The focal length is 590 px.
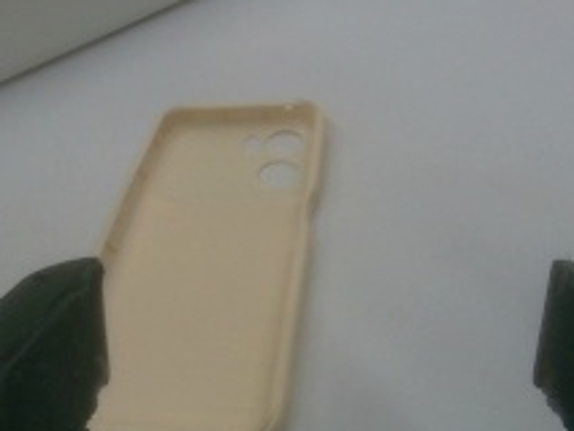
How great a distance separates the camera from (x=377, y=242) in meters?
0.225

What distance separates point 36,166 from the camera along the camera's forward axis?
0.284 m

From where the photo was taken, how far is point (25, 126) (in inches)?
12.18

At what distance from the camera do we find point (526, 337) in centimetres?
18.9

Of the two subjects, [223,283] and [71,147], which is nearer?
[223,283]

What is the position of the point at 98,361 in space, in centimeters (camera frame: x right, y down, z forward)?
(-2.9, 2.3, 9.0)

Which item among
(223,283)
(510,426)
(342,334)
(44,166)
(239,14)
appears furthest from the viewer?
(239,14)

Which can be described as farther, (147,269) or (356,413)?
(147,269)

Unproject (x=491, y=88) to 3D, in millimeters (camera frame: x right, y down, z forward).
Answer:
(96, -59, 283)

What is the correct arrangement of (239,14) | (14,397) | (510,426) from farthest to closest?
1. (239,14)
2. (510,426)
3. (14,397)

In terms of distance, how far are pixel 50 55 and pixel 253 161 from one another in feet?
0.533

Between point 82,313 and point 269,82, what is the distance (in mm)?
240

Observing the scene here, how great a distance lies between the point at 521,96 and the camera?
0.905 feet

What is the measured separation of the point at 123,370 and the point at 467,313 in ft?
0.388

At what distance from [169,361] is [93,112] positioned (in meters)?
0.165

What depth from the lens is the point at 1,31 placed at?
32.2 cm

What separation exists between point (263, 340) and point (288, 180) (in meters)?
0.080

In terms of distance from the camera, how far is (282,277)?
21.7 centimetres

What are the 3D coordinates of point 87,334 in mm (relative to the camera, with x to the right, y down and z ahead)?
(-30, 18, 86)

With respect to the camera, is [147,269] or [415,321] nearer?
[415,321]

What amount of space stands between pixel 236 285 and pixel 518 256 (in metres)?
0.102

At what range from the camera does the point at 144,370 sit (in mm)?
196

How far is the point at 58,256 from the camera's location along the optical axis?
240mm
